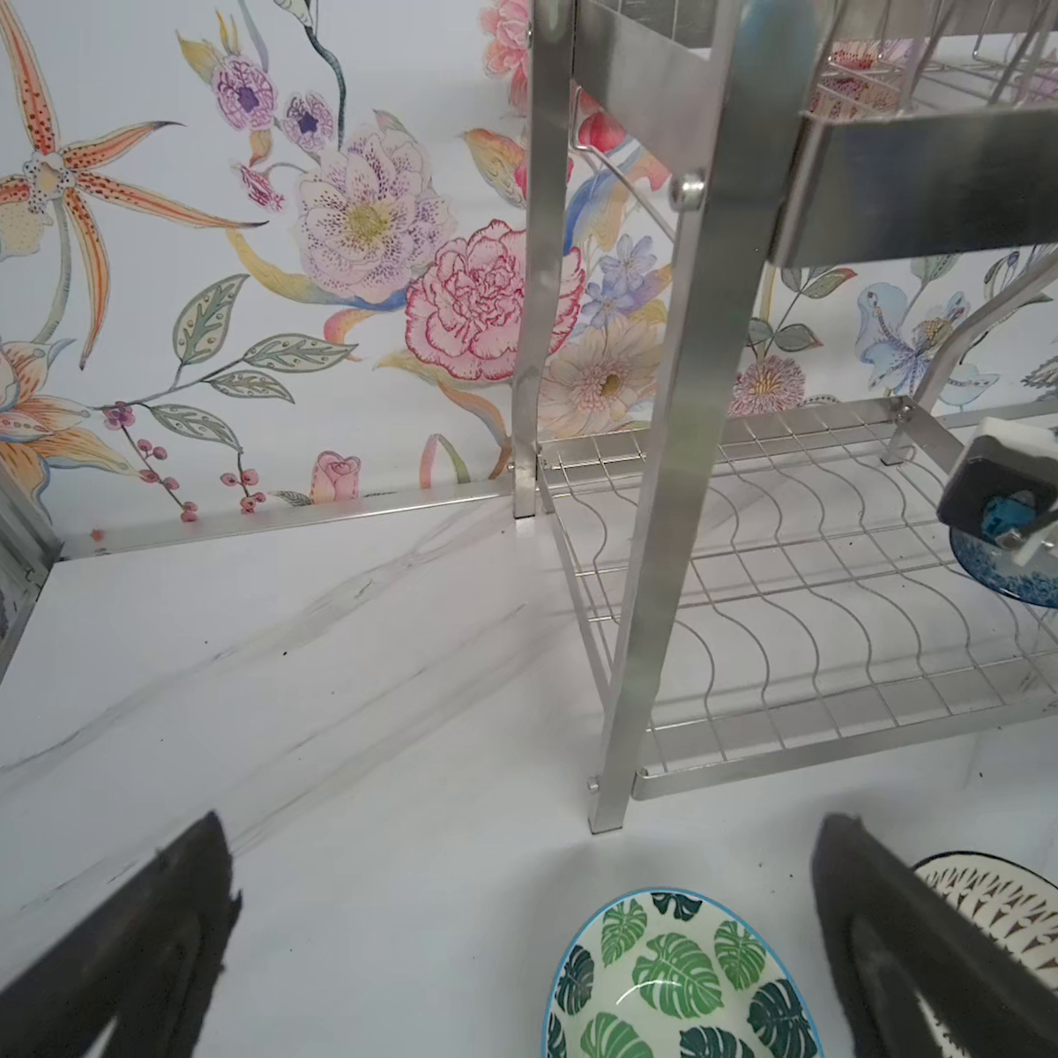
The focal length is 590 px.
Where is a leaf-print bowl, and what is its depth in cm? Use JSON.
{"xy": [675, 982], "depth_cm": 30.9}
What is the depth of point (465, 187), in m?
0.449
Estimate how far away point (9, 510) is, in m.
0.512
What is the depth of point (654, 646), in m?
0.244
